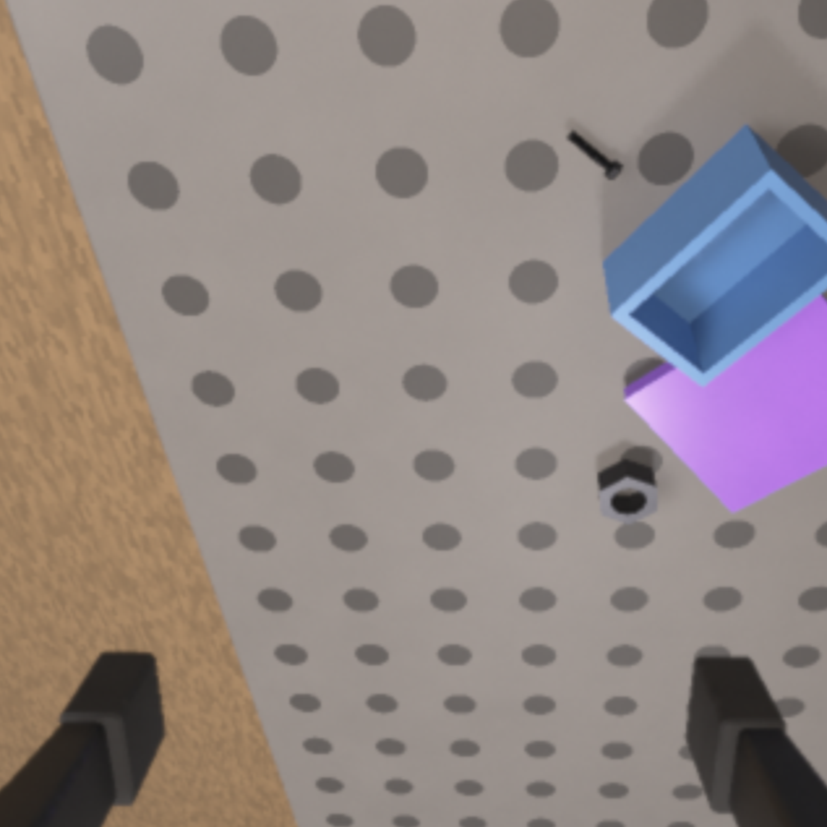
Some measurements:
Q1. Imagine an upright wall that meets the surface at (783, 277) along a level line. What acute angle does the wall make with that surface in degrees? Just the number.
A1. 0

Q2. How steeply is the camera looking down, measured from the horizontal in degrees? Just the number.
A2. 52

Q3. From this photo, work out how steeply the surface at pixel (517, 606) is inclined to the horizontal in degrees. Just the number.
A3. 0

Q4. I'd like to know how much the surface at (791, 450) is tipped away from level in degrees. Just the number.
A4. 0

